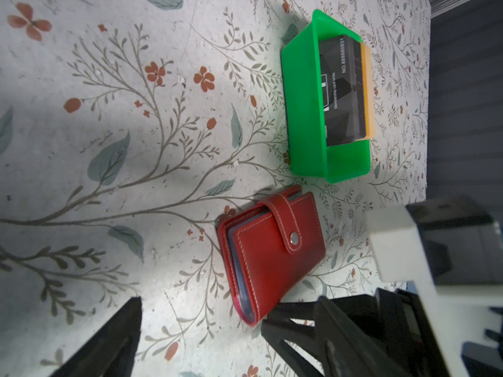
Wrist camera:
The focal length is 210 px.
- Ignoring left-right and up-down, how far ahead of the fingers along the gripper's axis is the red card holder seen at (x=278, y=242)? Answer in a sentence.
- That'd be 7.3 cm.
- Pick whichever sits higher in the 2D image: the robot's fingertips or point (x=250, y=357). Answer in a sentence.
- In the 2D image, the robot's fingertips appear higher than point (x=250, y=357).
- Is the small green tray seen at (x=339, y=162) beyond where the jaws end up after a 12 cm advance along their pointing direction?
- Yes.
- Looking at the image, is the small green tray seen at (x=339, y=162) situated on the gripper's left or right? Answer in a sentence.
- For the small green tray seen at (x=339, y=162), it's right.
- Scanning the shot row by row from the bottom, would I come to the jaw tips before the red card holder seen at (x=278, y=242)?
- Yes.
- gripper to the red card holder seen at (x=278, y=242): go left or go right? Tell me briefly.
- Hmm, right.
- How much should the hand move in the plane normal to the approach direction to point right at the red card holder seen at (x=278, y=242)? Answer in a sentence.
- To line the gripper up with the red card holder seen at (x=278, y=242) in its own frame, it should move 4.3 cm to the right and 2.5 cm down.
